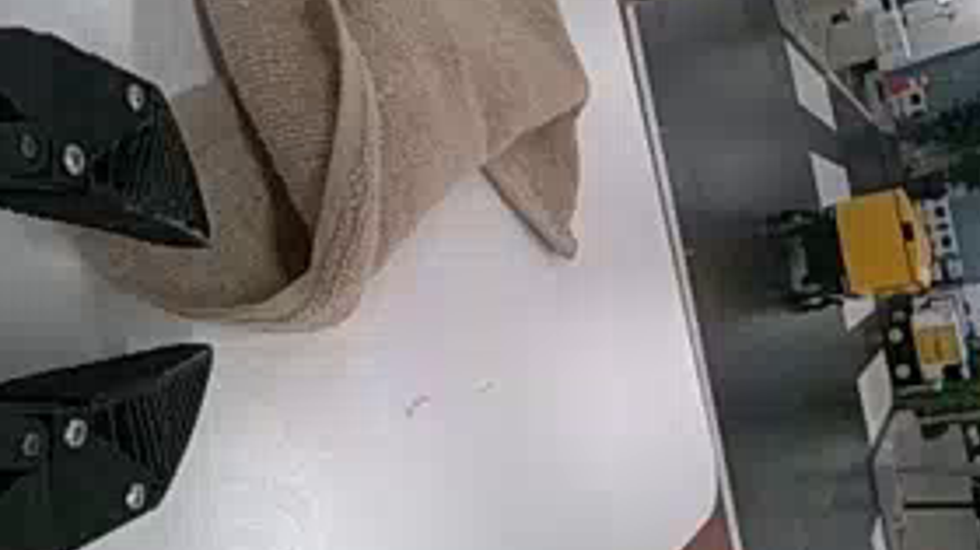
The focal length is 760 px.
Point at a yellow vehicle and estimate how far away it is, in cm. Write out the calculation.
Pixel: (859, 243)
Edge pixels: (844, 203), (863, 296)
Size in the image = √((863 - 844)² + (296 - 203)²) = 95 px
Actual size ≈ 54.2 cm
Distance = focal length · actual size / size in the image = 760 · 54.2 / 95 = 433.6 cm
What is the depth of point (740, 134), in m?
4.390
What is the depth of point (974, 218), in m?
12.945
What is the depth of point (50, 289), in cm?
20.6
